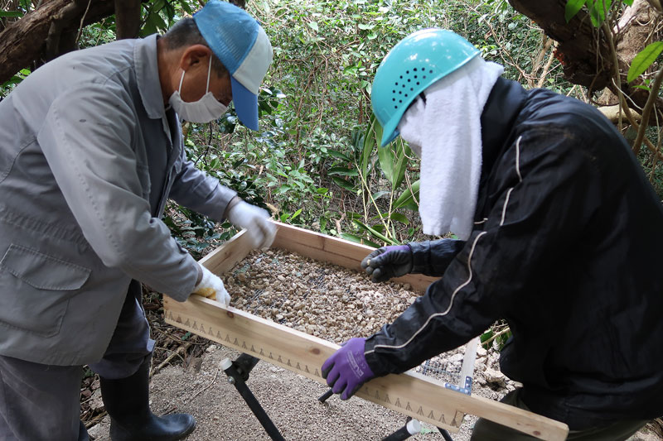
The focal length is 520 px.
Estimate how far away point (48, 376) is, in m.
1.147
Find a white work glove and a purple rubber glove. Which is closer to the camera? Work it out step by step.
White work glove: at (254, 223), depth ≈ 148.3 cm
Purple rubber glove: at (347, 368), depth ≈ 103.4 cm
Depths: 103.4 < 148.3
Closer to the camera: purple rubber glove
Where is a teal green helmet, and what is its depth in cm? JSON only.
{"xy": [414, 73], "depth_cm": 96.0}
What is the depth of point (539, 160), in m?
0.867
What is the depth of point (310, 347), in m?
1.110
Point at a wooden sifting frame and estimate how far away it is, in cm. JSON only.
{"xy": [316, 348], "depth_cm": 110.4}
